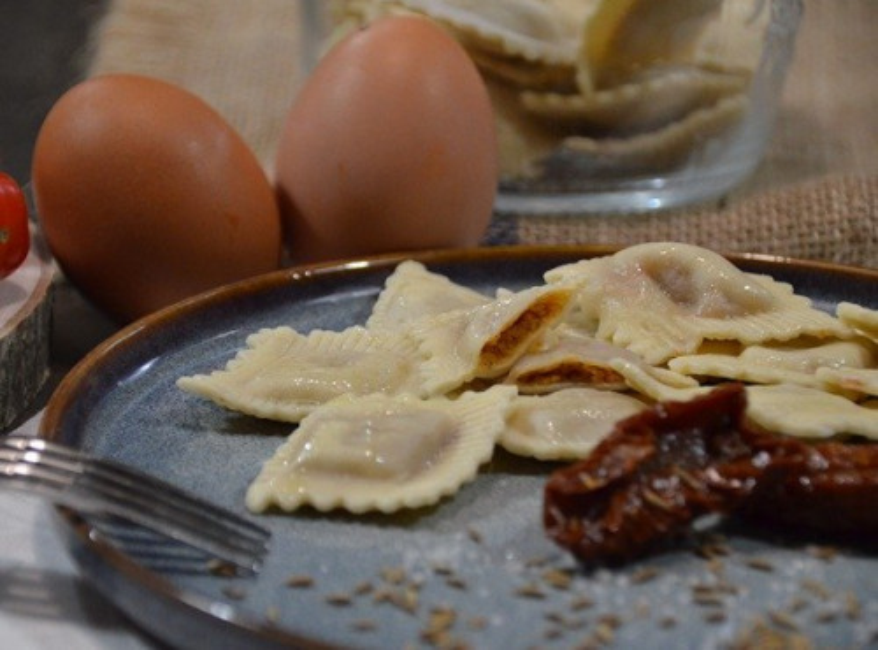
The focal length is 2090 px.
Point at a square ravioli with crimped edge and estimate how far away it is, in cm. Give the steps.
Position in the image: (687, 303)
Edges: (546, 278), (849, 331)
Size in the image = √((849 - 546)² + (331 - 278)²) = 308 px
Actual size ≈ 5.5 cm
Depth = focal length × actual size / size in the image = 2090 × 5.5 / 308 = 37.3 cm
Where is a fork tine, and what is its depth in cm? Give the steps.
Position in the image: (148, 489)
Edges: (28, 441), (266, 536)
Size in the image = √((266 - 28)² + (536 - 441)²) = 256 px
Actual size ≈ 3.6 cm
Depth = focal length × actual size / size in the image = 2090 × 3.6 / 256 = 29.4 cm
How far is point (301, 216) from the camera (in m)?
0.430
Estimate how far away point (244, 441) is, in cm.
33.9
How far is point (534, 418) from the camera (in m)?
0.334
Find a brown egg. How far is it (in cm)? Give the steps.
Position in the image: (388, 146)
Edges: (332, 257), (445, 32)
Size in the image = √((445 - 332)² + (257 - 32)²) = 252 px
Actual size ≈ 5.1 cm
Depth = focal length × actual size / size in the image = 2090 × 5.1 / 252 = 42.3 cm
